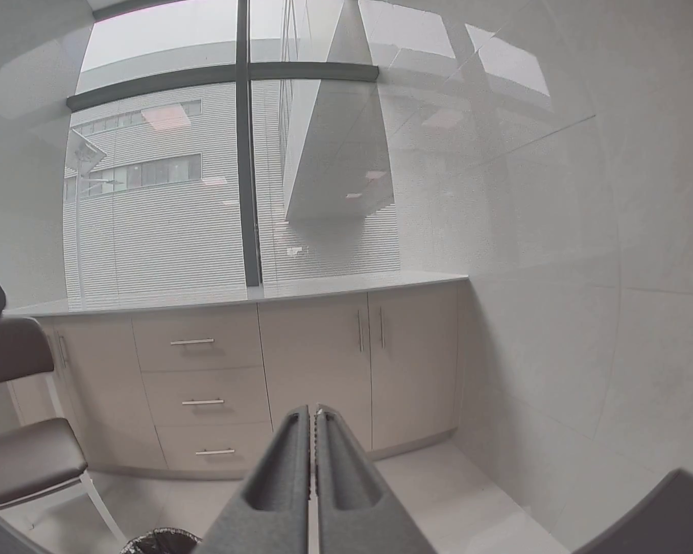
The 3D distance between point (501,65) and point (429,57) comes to 43 cm.
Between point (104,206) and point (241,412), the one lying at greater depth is point (104,206).
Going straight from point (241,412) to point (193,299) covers 44 cm.
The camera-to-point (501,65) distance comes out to 65 cm.
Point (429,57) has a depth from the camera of 95 cm.
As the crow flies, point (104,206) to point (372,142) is 157 cm.
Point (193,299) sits 86 cm from the camera.
